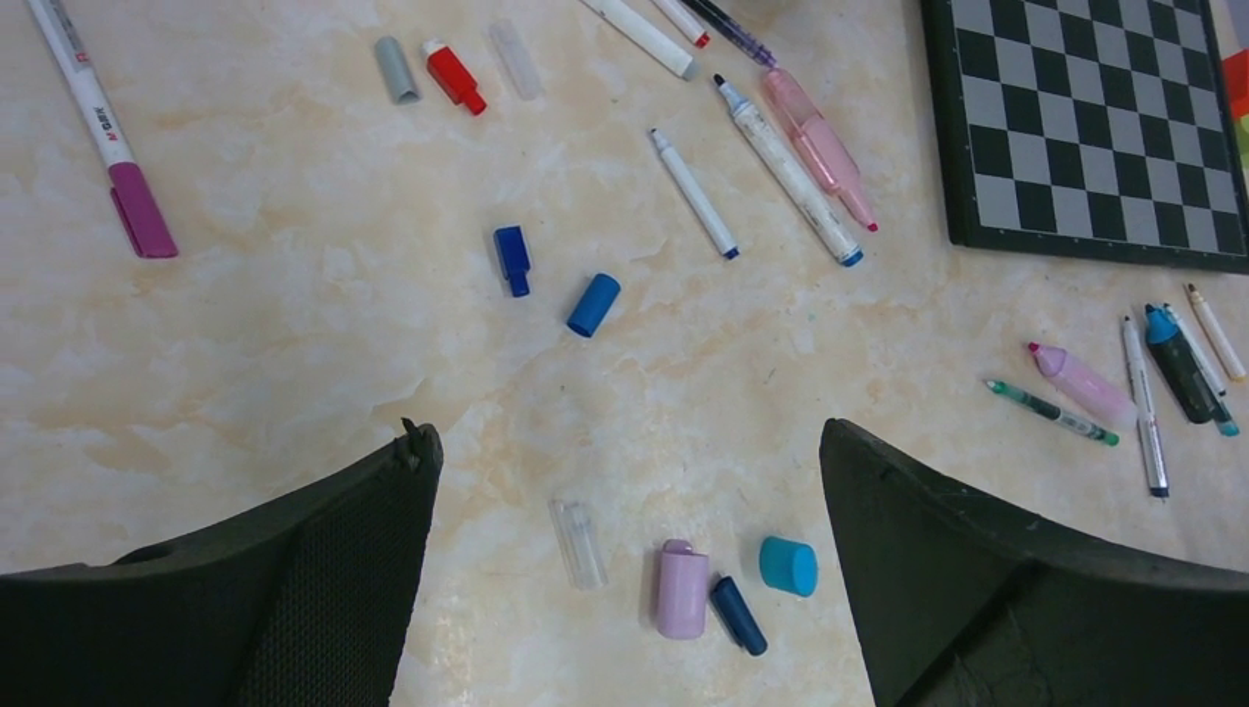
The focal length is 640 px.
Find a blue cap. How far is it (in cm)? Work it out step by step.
Pixel: (604, 287)
Edges: (577, 333), (610, 277)
Apparent span = √((610 − 577)² + (333 − 277)²) = 65 px
True span ≈ 3.3 cm
Distance = focal length × true span ÷ apparent span = 640 × 3.3 ÷ 65 = 32.5 cm
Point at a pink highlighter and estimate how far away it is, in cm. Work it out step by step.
Pixel: (818, 143)
Edges: (769, 72), (874, 230)
Apparent span = √((874 − 769)² + (230 − 72)²) = 190 px
True span ≈ 11.6 cm
Distance = focal length × true span ÷ apparent span = 640 × 11.6 ÷ 190 = 39.1 cm
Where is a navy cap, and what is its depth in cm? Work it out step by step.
Pixel: (726, 597)
Edges: (717, 582), (758, 656)
Apparent span = √((758 − 717)² + (656 − 582)²) = 85 px
True span ≈ 4.3 cm
Distance = focal length × true span ÷ apparent span = 640 × 4.3 ÷ 85 = 32.4 cm
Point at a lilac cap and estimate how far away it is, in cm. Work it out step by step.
Pixel: (682, 566)
Edges: (679, 640), (686, 543)
Apparent span = √((686 − 679)² + (640 − 543)²) = 97 px
True span ≈ 4.5 cm
Distance = focal length × true span ÷ apparent span = 640 × 4.5 ÷ 97 = 29.7 cm
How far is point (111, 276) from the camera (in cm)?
26.1
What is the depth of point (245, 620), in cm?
7.2
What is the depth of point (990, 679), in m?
0.078
